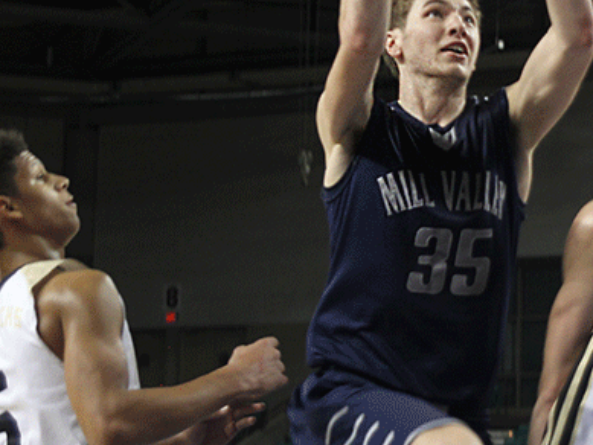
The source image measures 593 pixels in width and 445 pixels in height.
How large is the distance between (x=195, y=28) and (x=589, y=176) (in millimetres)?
6826

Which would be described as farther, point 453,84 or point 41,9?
point 41,9

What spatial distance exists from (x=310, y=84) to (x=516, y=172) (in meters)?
21.8

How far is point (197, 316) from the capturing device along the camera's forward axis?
27.6m

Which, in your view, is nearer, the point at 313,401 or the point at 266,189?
the point at 313,401

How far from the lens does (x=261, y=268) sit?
2735 centimetres

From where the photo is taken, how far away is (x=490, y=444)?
4.27 meters

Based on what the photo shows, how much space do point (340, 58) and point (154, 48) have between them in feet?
79.5

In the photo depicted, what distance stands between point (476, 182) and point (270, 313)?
2282 centimetres

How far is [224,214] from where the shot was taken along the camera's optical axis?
91.2 feet

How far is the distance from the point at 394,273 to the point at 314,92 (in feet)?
69.8

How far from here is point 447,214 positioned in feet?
14.2

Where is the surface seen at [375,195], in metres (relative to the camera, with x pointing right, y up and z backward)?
(0.22, 0.07, -4.37)

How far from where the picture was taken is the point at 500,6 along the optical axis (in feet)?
76.0

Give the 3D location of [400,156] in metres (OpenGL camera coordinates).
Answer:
(0.29, 0.19, -4.41)

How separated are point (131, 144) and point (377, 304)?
24.4 meters

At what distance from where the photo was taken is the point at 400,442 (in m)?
3.98

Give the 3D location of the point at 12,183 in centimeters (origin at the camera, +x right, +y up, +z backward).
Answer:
(-84, 12, -467)

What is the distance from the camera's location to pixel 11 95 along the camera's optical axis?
27.6 meters

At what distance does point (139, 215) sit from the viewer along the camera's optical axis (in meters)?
28.3

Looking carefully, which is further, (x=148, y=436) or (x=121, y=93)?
(x=121, y=93)
